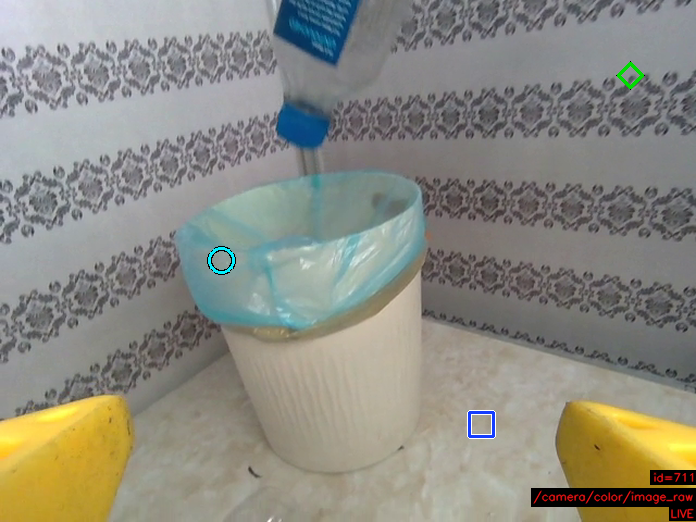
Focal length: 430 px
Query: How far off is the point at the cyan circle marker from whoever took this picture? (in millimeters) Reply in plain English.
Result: The camera is 372mm from the point at the cyan circle marker.
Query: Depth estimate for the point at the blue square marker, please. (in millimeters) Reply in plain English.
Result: The camera is 536mm from the point at the blue square marker.
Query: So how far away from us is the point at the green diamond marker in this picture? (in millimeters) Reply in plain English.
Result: Looks like 500mm.
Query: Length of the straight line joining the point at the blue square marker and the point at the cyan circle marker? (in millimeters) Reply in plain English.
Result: About 385mm.
